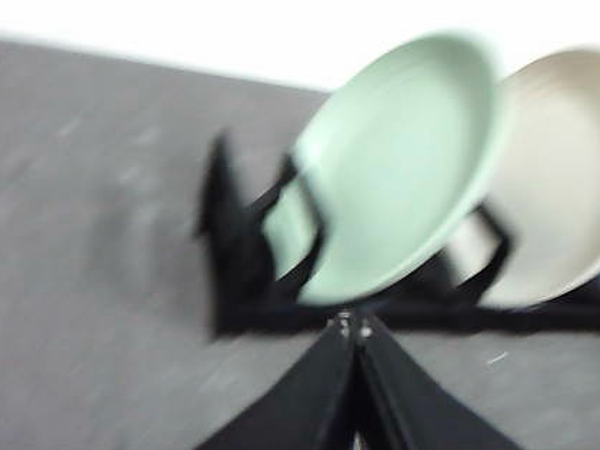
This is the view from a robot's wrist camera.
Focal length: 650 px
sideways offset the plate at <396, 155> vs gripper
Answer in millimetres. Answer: right 27
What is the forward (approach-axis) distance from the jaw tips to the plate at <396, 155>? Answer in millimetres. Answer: 321
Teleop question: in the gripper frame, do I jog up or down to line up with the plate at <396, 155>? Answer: down
